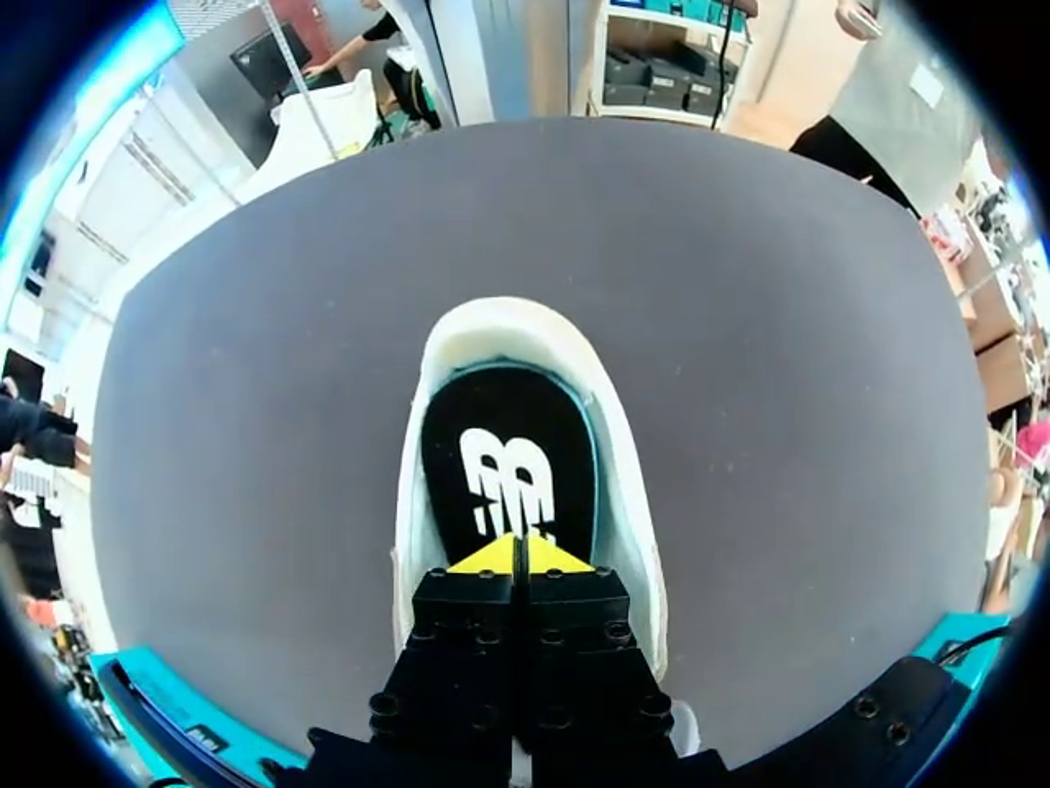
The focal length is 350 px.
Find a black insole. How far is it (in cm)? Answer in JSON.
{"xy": [509, 442], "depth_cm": 10.6}
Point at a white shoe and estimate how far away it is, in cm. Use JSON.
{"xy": [519, 332], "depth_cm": 9.4}
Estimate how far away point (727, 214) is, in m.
0.24
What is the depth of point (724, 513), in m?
0.18
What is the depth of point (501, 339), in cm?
9.6
